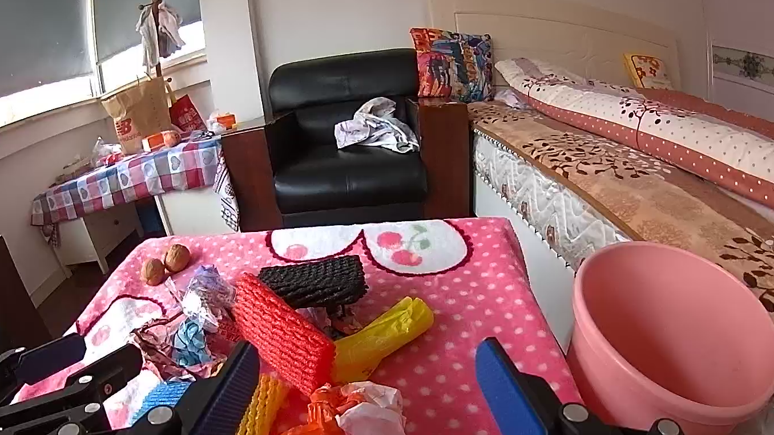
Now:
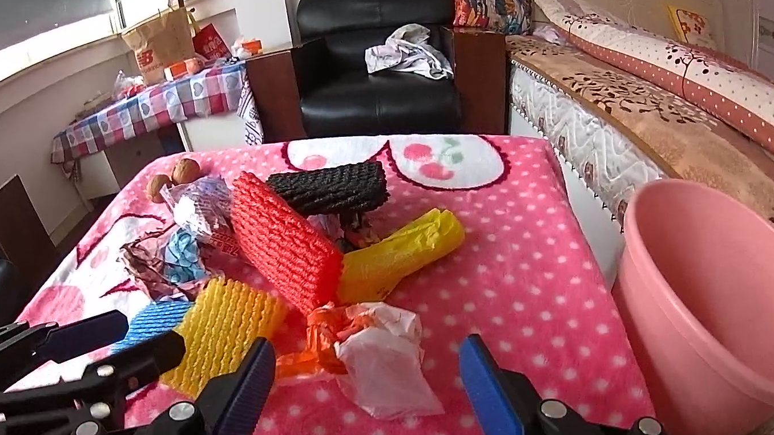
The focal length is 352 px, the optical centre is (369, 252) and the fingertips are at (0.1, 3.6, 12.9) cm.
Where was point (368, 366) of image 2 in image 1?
[364, 432]
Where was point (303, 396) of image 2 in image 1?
out of view
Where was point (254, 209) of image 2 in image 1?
[258, 307]
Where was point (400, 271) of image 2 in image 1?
[381, 353]
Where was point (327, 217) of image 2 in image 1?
[316, 309]
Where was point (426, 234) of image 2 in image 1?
[400, 320]
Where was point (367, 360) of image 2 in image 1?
[363, 427]
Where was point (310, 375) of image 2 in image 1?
out of view
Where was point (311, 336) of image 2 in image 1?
[315, 411]
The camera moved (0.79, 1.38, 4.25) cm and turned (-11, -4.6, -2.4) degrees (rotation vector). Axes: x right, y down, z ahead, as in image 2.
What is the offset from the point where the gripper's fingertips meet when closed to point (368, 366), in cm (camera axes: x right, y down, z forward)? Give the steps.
In image 1: (364, 432)
Lens distortion: too large to triangulate
Depth by eye: about 13.6 cm
Right of the camera: about 0.0 cm
Down from the camera: about 4.6 cm
Offset = (right, down, depth) - fingertips = (0.0, 4.6, 13.6) - (0.1, 3.6, 12.9) = (-0.1, 1.0, 0.7) cm
Is that point where the fingertips would close? maybe
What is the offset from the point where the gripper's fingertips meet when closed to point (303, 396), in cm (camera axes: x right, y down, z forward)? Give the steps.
In image 1: out of view, so can't triangulate
Depth by eye: about 16.5 cm
Right of the camera: about -3.3 cm
Down from the camera: about 7.3 cm
Offset = (right, down, depth) - fingertips = (-3.3, 7.3, 16.5) - (0.1, 3.6, 12.9) = (-3.4, 3.7, 3.6) cm
Is that point where the fingertips would close? no
